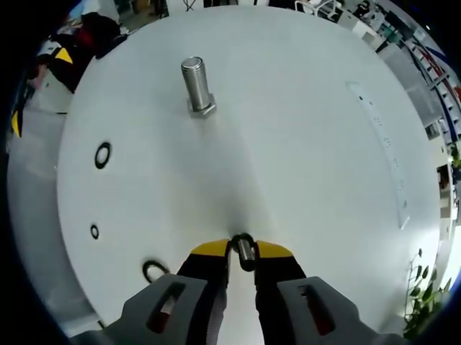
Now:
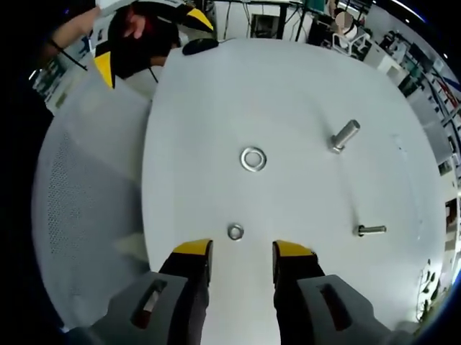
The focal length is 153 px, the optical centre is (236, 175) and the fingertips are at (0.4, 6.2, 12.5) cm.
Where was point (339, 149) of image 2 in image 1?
[206, 111]
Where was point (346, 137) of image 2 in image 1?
[198, 91]
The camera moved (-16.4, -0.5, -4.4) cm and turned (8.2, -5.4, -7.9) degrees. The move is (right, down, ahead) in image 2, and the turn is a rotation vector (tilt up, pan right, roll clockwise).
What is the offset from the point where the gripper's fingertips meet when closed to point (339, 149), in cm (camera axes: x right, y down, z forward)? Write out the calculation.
Same point in image 1: (206, 111)
Lens distortion: too large to triangulate
Depth by eye ≈ 19.8 cm
Right of the camera ≈ 16.2 cm
Down from the camera ≈ -4.2 cm
From the fingertips = (right, down, depth) − fingertips = (16.2, -4.2, 19.8) − (0.4, 6.2, 12.5) = (15.8, -10.4, 7.3) cm
Would closing now pinch that exact spot? no
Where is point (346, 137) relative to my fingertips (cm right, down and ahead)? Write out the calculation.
Same point in image 1: (198, 91)
Lens distortion: too large to triangulate
Depth by eye ≈ 17.3 cm
Right of the camera ≈ 15.7 cm
Down from the camera ≈ -5.5 cm
From the fingertips = (right, down, depth) − fingertips = (15.7, -5.5, 17.3) − (0.4, 6.2, 12.5) = (15.3, -11.7, 4.8) cm
Would closing now pinch that exact spot? no
